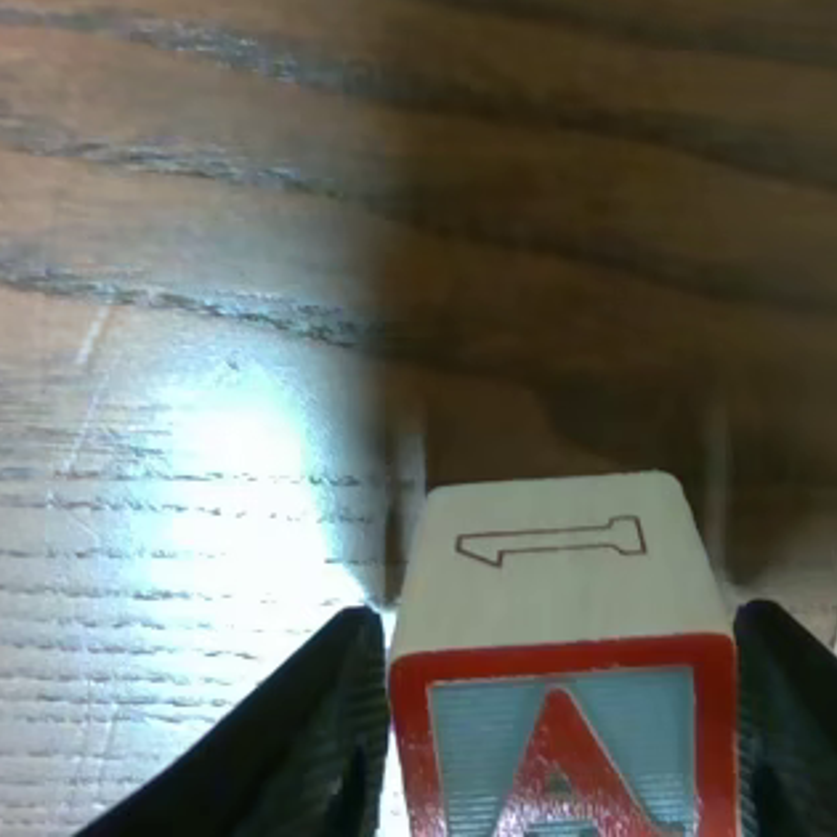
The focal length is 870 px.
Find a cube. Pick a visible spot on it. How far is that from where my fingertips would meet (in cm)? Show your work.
Where the fingertips would meet: pixel (545, 671), depth ≈ 9.5 cm
Cube: pixel (564, 660), depth ≈ 7.3 cm
Ahead = object depth - fingertip depth = 7.3 - 9.5 = -2.2 cm
Right of the fingertips ≈ 0.2 cm
Down from the fingertips ≈ -0.9 cm
Total distance = √(ahead² + right² + down²) = √((-2.2)² + 0.2² + (-0.9)²) = 2.4 cm
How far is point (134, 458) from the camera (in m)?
0.099
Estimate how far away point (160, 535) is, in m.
0.102
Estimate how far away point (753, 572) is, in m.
0.106
